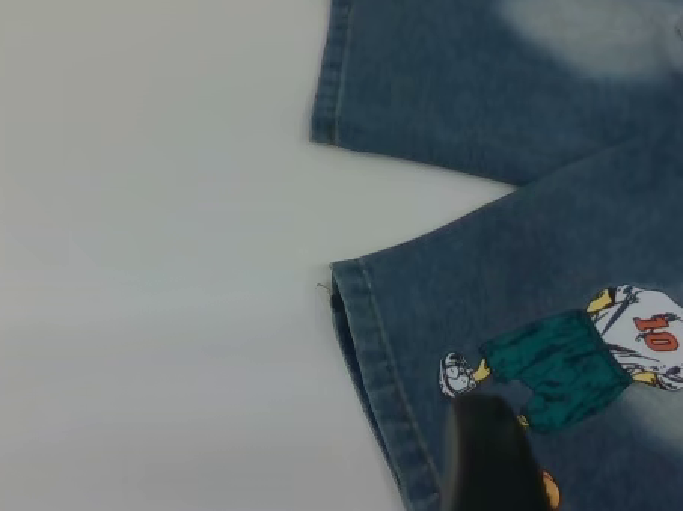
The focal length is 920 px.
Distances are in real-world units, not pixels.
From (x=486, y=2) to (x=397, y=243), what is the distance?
22.5cm

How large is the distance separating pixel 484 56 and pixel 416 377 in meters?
0.256

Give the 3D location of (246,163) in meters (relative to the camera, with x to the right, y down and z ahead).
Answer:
(-0.060, -0.058, 0.583)

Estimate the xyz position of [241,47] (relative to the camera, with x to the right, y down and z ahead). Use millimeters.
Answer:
(-70, -146, 644)

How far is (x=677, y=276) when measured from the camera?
1.747 feet

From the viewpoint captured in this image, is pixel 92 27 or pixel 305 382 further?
pixel 92 27

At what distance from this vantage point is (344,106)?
613mm

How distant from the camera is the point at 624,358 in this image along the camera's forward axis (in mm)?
498

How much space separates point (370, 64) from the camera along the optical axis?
0.637 m

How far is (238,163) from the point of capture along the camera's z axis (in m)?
0.583

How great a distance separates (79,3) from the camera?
0.665 meters

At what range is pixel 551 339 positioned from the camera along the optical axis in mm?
508

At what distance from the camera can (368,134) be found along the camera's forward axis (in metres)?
0.599

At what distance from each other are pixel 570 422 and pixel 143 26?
0.398 m

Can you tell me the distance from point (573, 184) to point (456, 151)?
7.5 centimetres

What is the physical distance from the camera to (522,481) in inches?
3.96

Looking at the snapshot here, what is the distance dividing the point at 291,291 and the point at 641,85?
28.4 centimetres

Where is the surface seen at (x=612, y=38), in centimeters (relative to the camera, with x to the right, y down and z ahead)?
(18.8, -15.1, 65.6)

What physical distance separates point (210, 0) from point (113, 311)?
0.883ft
